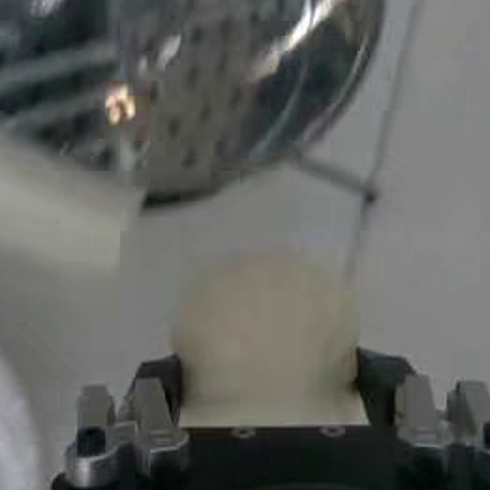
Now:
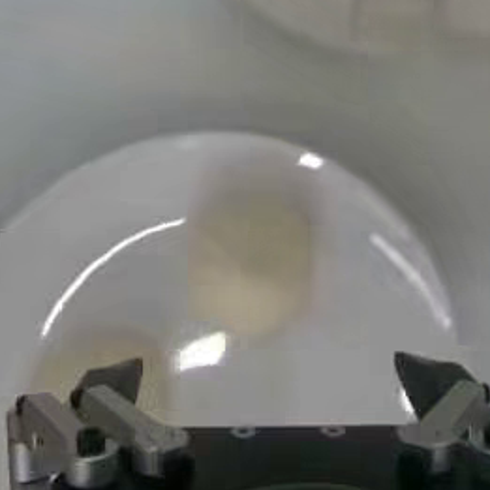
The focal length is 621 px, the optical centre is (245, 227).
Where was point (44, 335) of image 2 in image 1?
out of view
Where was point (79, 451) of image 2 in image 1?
on the gripper
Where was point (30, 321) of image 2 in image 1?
out of view
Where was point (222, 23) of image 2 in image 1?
out of view
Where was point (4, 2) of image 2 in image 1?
out of view
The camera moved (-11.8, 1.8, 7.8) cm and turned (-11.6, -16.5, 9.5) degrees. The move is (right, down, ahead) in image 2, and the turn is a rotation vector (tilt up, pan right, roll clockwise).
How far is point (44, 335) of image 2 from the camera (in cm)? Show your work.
In image 1: out of view, so can't triangulate
Estimated depth: about 35.7 cm
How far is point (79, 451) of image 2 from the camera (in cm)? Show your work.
In image 1: it moves with the camera, so can't triangulate
Estimated depth: about 14.6 cm
